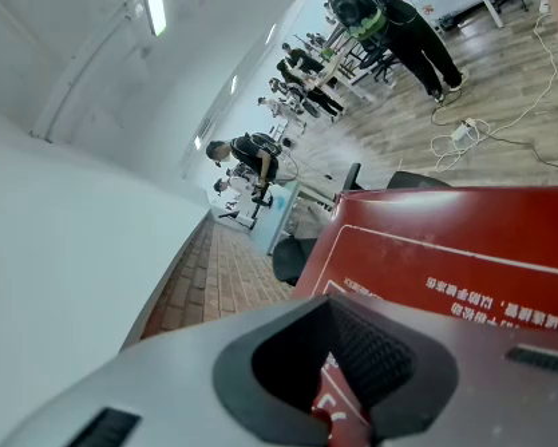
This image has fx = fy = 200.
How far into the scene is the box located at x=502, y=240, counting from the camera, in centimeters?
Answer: around 4.7 centimeters
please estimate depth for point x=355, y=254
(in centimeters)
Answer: around 12.5 centimeters
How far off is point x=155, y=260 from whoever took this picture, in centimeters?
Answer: around 54.7 centimeters
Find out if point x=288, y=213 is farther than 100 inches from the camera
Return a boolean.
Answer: false
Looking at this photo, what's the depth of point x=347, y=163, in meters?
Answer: around 2.434 meters
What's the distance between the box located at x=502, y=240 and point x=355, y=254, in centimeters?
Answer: around 8.5 centimeters
